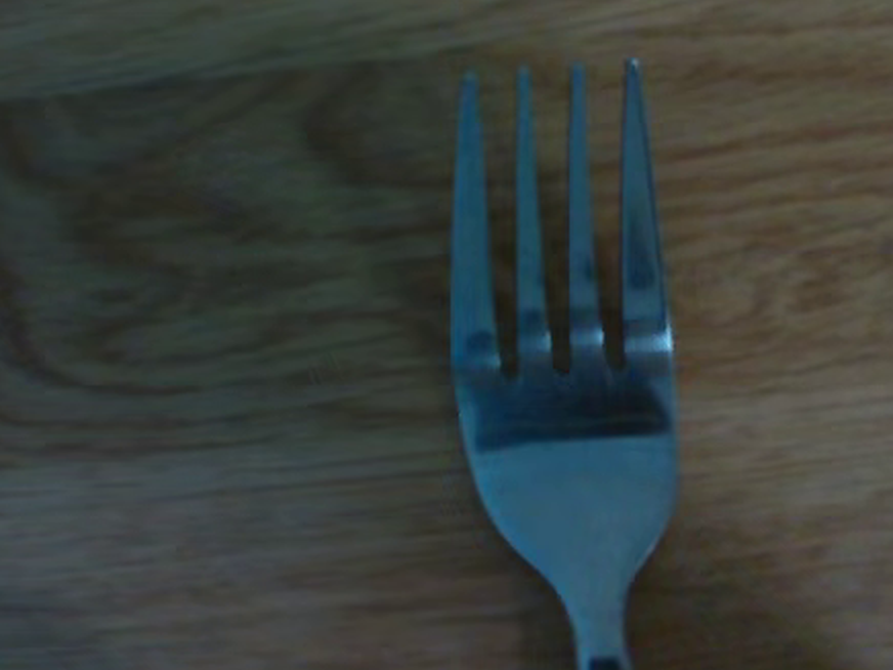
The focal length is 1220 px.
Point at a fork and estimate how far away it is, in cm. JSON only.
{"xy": [564, 388], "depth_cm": 15.7}
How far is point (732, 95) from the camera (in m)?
0.168
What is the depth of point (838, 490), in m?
0.157
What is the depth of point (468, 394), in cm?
15.8
